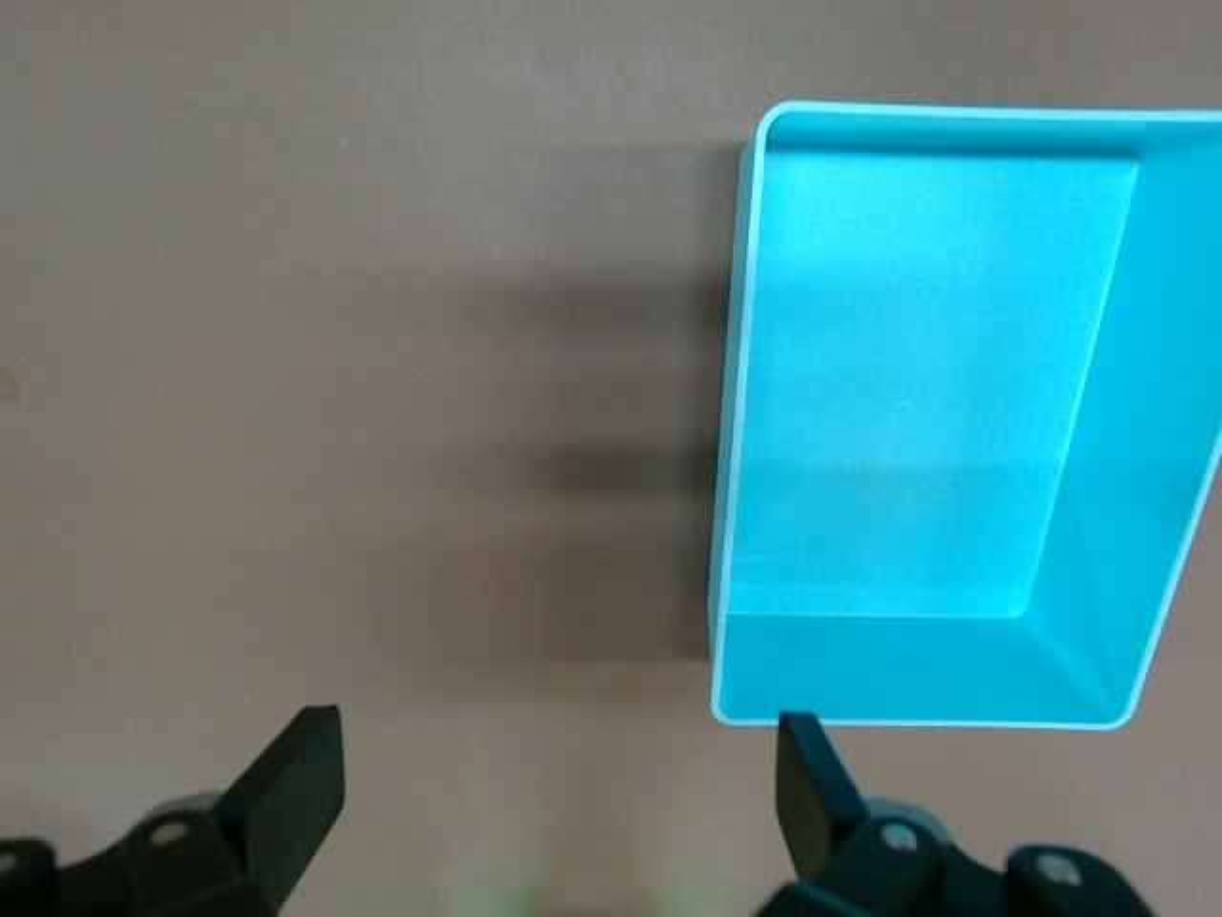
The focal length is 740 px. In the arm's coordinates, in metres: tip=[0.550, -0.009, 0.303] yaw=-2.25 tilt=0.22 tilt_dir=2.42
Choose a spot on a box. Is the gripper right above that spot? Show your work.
Box: pixel (936, 423)
Going straight down, the gripper lands at: (596, 397)
Error right in the image ≈ 0.211 m
Error up in the image ≈ -0.020 m
Image right, in the arm's axes = (cos(yaw), sin(yaw)) = (cos(-2.25), sin(-2.25)) = (-0.628, -0.778)
Image up, in the arm's axes = (-sin(yaw), cos(yaw)) = (0.778, -0.628)
Move = error right * image right + error up * image up = 0.211 * (-0.628, -0.778) + (-0.020) * (0.778, -0.628) = (-0.148, -0.152) m
Goal = tip + move = (0.550, -0.009) + (-0.148, -0.152) = (0.402, -0.161) m
Distance to move = sqrt((-0.148)^2 + (-0.152)^2) = 0.212 m
Lined up (within 0.02 m)? 0.212 >= 0.02, so no
